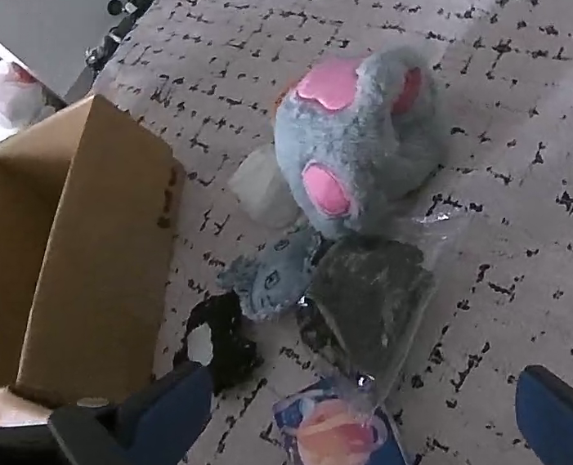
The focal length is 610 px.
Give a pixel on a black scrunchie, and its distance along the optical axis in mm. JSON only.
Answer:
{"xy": [223, 342], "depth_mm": 323}

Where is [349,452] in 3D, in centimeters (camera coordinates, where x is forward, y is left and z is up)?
(25.1, -2.6, -9.5)

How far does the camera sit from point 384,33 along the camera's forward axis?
391 mm

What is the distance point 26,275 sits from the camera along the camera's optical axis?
464 millimetres

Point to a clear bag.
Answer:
(370, 309)

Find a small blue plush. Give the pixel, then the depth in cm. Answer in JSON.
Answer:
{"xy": [268, 280], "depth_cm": 31.1}

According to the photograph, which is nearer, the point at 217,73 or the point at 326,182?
the point at 326,182

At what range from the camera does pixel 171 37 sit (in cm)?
53.1

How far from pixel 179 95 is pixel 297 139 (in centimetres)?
22.6

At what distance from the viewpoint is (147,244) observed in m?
0.388

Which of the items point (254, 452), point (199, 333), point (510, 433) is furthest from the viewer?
point (199, 333)

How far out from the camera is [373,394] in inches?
10.13

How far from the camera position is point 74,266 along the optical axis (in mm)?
333

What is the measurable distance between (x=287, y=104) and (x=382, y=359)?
0.433 ft

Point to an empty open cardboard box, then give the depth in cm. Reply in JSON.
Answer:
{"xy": [51, 260], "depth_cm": 32.1}

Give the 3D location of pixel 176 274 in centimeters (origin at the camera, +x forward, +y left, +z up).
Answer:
(40.1, 7.3, -2.7)

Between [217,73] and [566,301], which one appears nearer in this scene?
[566,301]

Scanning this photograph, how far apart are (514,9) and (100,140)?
268 millimetres

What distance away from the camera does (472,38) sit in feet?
1.132

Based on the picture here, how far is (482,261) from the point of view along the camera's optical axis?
10.78 inches

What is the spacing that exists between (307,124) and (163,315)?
174 mm
